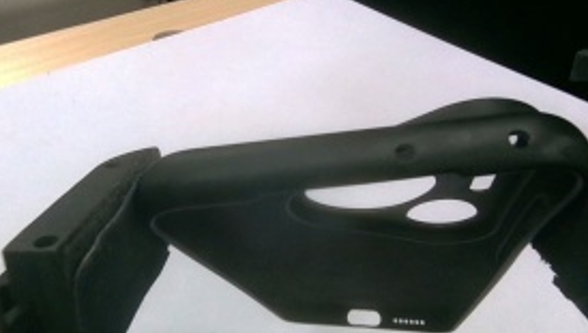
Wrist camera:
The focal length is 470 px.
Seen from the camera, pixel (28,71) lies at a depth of 426 mm.
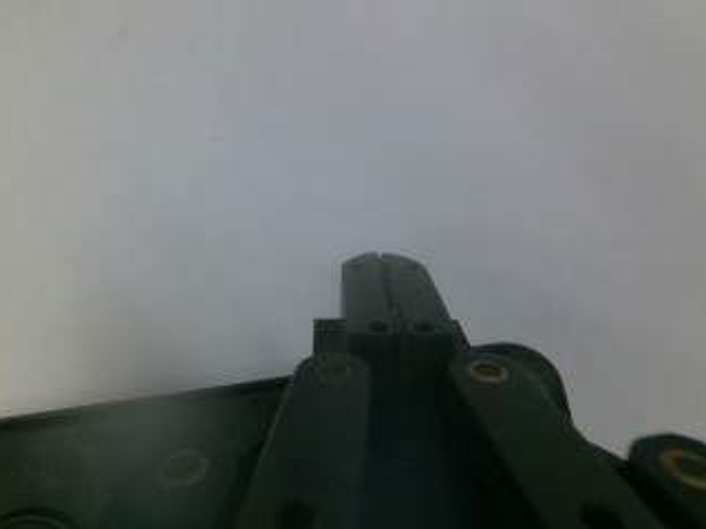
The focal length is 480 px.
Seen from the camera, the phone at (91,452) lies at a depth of 88 mm.
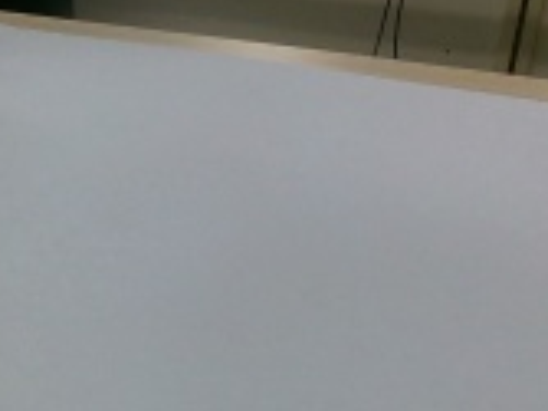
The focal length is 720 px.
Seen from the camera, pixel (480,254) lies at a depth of 291 mm.
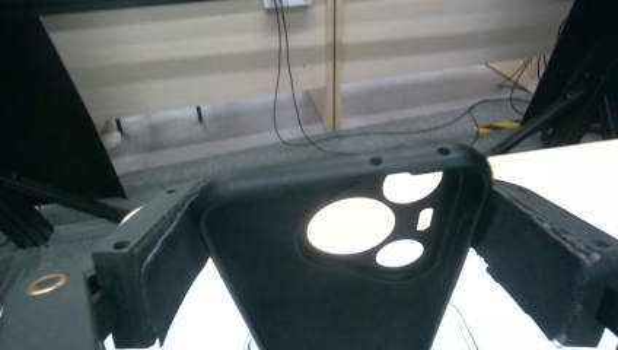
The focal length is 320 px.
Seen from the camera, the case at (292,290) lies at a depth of 99 mm.
